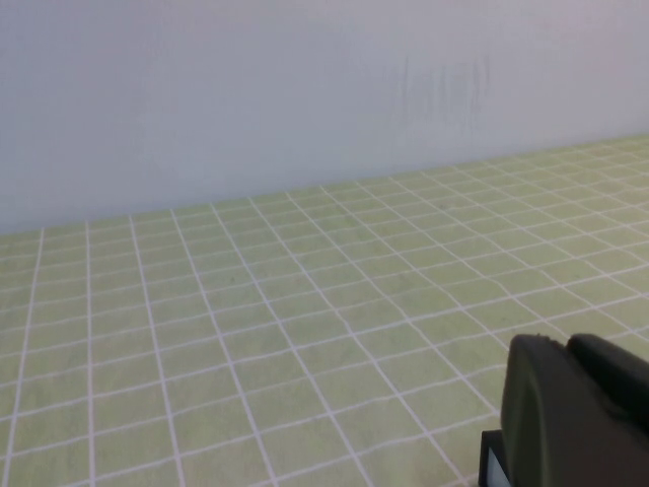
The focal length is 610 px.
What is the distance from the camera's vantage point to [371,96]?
806 mm

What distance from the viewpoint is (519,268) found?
58.2 centimetres

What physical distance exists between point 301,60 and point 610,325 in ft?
1.534

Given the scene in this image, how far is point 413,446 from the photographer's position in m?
0.377

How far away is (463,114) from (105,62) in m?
0.476

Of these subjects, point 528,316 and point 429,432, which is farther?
point 528,316

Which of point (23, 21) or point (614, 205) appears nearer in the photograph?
point (23, 21)

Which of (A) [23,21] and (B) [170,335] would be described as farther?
(A) [23,21]

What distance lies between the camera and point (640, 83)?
3.100 feet

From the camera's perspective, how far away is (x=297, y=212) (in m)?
0.741

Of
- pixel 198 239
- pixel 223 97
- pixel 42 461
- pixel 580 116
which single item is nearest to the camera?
pixel 42 461

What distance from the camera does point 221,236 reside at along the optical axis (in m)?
0.685

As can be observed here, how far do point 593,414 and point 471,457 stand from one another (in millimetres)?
311

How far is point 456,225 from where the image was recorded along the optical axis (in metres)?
0.683

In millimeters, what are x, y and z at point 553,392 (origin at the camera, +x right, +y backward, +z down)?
(32, -85, 19)

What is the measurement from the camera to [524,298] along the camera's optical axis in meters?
0.530

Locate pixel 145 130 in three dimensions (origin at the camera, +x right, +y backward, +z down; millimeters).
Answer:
(-207, -727, -144)

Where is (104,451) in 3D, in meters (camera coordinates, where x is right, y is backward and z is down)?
(-0.135, -0.387, 0.126)

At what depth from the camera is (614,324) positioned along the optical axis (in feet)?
1.609

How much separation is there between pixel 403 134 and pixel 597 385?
2.547ft

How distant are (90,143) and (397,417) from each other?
0.503 m

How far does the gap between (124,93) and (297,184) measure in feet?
0.802

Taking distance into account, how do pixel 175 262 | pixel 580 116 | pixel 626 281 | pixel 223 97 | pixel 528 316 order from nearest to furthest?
pixel 528 316 → pixel 626 281 → pixel 175 262 → pixel 223 97 → pixel 580 116
